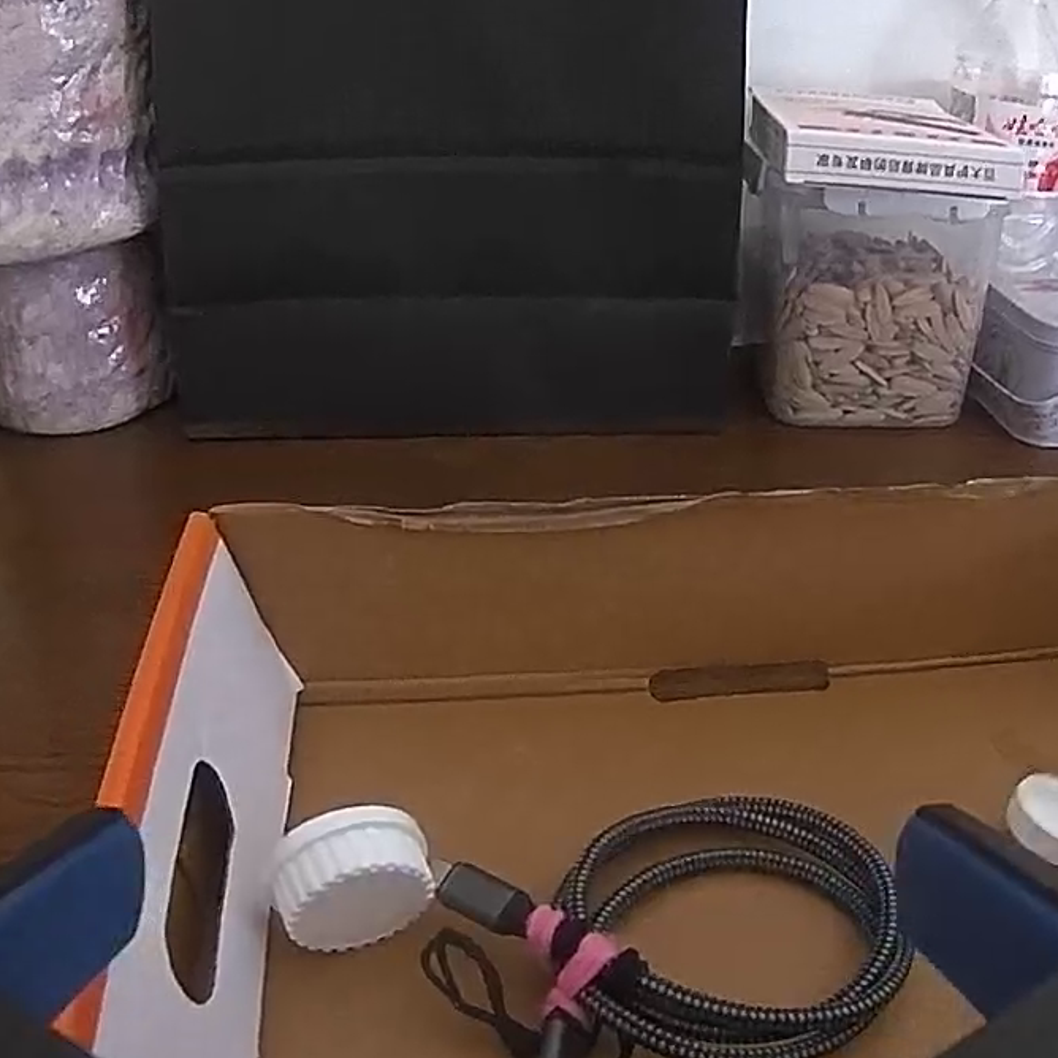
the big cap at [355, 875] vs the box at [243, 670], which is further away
The box

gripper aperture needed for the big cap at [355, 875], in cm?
3.9 centimeters

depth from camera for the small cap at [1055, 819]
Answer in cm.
29.5 centimeters

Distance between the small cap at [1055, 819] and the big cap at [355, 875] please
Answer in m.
0.188 meters

